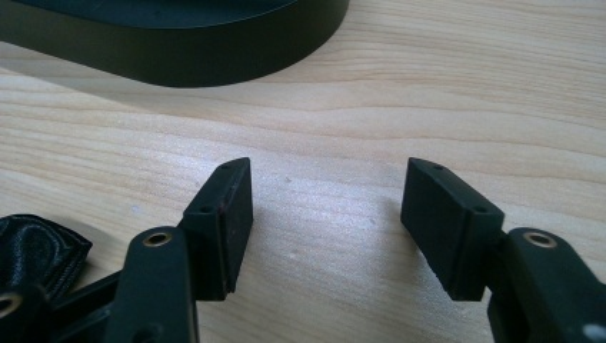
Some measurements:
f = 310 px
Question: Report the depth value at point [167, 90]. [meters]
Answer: It's 0.139 meters away.

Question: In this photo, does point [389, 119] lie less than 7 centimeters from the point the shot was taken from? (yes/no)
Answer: No.

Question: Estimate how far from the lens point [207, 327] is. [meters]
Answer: It's about 0.093 meters away.

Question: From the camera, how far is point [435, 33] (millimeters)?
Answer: About 158 millimeters from the camera.

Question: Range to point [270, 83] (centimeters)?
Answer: 14.1 centimeters, roughly.

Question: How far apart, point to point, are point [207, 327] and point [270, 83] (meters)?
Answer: 0.100 meters or so.

